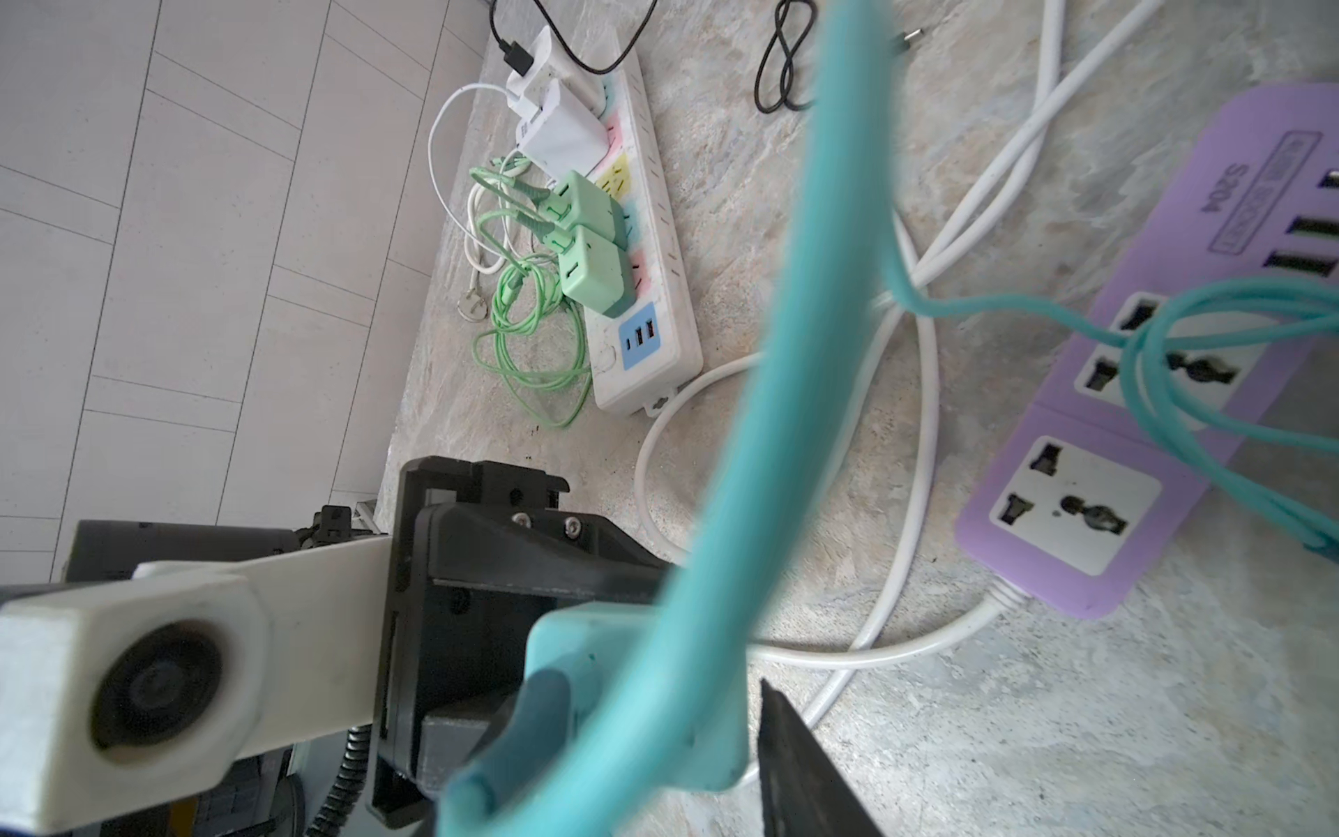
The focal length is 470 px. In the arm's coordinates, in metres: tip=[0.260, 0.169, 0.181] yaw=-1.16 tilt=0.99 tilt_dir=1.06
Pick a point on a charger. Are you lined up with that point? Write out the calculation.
Charger: at (615, 653)
Where the gripper would land if lowered vertically: (882, 645)
Error right in the image ~ -0.002 m
Error up in the image ~ 0.012 m
Image right, in the arm's axes = (cos(yaw), sin(yaw)) = (cos(-1.16), sin(-1.16)) = (0.399, -0.917)
Image up, in the arm's axes = (-sin(yaw), cos(yaw)) = (0.917, 0.399)
Move = error right * image right + error up * image up = -0.002 * (0.399, -0.917) + 0.012 * (0.917, 0.399) = (0.010, 0.007) m
Goal = tip + move = (0.260, 0.169) + (0.010, 0.007) = (0.270, 0.176) m
Distance to move = sqrt(0.010**2 + 0.007**2) = 0.012 m
Lined up (within 0.02 m)? 0.012 < 0.02, so yes
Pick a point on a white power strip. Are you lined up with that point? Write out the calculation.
White power strip: at (653, 305)
Where the gripper would land if lowered vertically: (882, 645)
Error right in the image ~ -0.111 m
Error up in the image ~ 0.191 m
Image right, in the arm's axes = (cos(yaw), sin(yaw)) = (cos(-1.16), sin(-1.16)) = (0.399, -0.917)
Image up, in the arm's axes = (-sin(yaw), cos(yaw)) = (0.917, 0.399)
Move = error right * image right + error up * image up = -0.111 * (0.399, -0.917) + 0.191 * (0.917, 0.399) = (0.131, 0.178) m
Goal = tip + move = (0.260, 0.169) + (0.131, 0.178) = (0.391, 0.347) m
Distance to move = sqrt(0.131**2 + 0.178**2) = 0.221 m
Lined up (within 0.02 m)? 0.221 >= 0.02, so no
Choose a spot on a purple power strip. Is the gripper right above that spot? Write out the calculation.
Purple power strip: at (1131, 434)
Where the gripper would land if lowered vertically: (882, 645)
Error right in the image ~ 0.090 m
Error up in the image ~ 0.067 m
Image right, in the arm's axes = (cos(yaw), sin(yaw)) = (cos(-1.16), sin(-1.16)) = (0.399, -0.917)
Image up, in the arm's axes = (-sin(yaw), cos(yaw)) = (0.917, 0.399)
Move = error right * image right + error up * image up = 0.090 * (0.399, -0.917) + 0.067 * (0.917, 0.399) = (0.097, -0.056) m
Goal = tip + move = (0.260, 0.169) + (0.097, -0.056) = (0.357, 0.113) m
Distance to move = sqrt(0.097**2 + (-0.056)**2) = 0.112 m
Lined up (within 0.02 m)? 0.112 >= 0.02, so no
